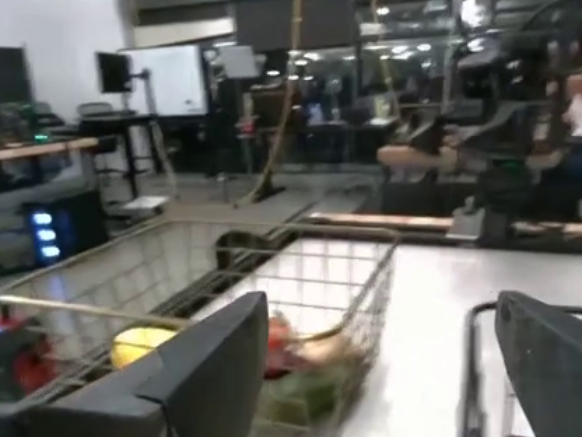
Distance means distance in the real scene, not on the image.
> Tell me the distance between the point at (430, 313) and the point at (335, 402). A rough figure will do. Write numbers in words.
Twenty-two centimetres.
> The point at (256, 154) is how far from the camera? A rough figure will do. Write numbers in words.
Four hundred ninety-three centimetres.
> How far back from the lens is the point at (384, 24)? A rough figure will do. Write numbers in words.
Four hundred eleven centimetres.
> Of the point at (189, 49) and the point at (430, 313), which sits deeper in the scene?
The point at (189, 49).
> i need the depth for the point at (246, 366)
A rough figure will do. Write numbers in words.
Nine centimetres.
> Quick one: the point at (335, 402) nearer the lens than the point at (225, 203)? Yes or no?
Yes.
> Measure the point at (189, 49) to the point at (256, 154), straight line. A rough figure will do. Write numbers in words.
One hundred nineteen centimetres.
